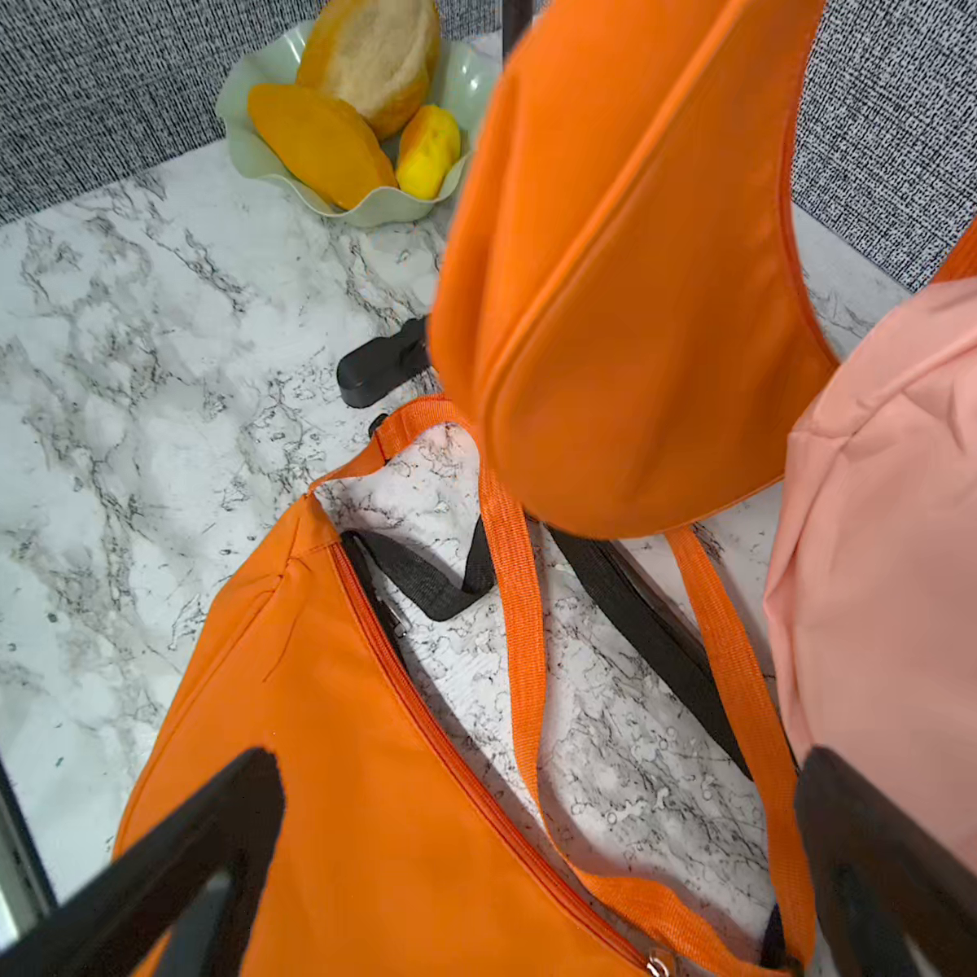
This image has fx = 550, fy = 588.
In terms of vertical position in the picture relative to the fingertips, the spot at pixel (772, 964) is further down.
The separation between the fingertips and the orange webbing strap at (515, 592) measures 246 millimeters.
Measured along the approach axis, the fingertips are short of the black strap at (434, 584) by 210 millimeters.
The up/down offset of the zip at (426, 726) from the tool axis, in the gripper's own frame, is 156 millimeters down.
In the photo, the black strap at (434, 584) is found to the left of the gripper.
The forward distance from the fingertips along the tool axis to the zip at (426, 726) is 144 millimeters.
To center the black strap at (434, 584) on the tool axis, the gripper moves 69 millimeters to the left and 119 millimeters down.
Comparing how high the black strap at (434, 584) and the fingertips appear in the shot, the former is higher.
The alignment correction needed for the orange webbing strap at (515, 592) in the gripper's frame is 19 millimeters to the left and 125 millimeters down.
